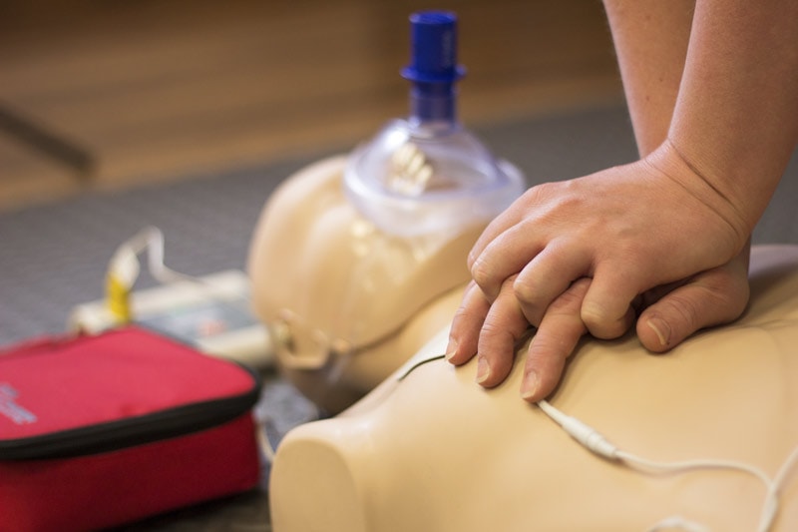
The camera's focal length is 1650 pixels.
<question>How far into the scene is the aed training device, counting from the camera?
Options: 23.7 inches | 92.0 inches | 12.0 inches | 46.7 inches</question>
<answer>46.7 inches</answer>
